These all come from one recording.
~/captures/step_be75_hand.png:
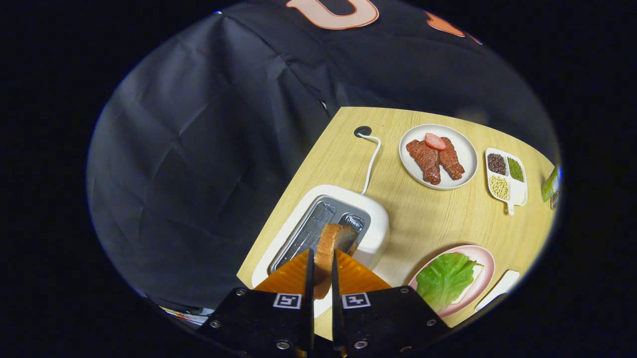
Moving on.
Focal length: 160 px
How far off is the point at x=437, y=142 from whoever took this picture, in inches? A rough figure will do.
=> 12 in.
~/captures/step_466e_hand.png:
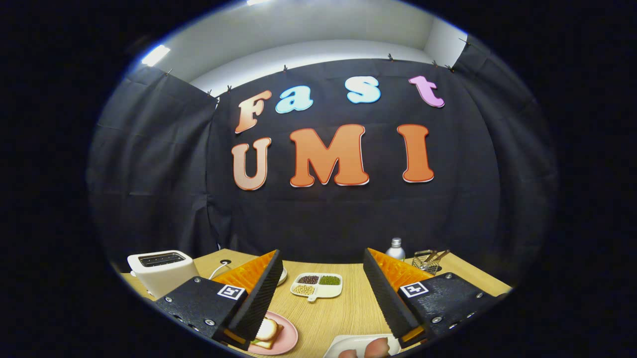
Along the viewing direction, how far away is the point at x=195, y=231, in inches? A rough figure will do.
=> 32 in.
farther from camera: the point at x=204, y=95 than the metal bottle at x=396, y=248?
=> Yep.
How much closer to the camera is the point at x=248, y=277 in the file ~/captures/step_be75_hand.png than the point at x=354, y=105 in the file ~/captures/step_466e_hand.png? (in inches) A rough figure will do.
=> 13 in.
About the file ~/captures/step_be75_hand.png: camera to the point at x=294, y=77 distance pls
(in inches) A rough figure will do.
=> 24 in.
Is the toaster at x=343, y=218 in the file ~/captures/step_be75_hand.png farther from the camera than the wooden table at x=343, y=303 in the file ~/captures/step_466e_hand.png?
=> Nope.
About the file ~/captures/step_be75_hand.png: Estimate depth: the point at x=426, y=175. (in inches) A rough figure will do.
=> 12 in.
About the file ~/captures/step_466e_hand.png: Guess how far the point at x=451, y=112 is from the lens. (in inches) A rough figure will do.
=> 24 in.
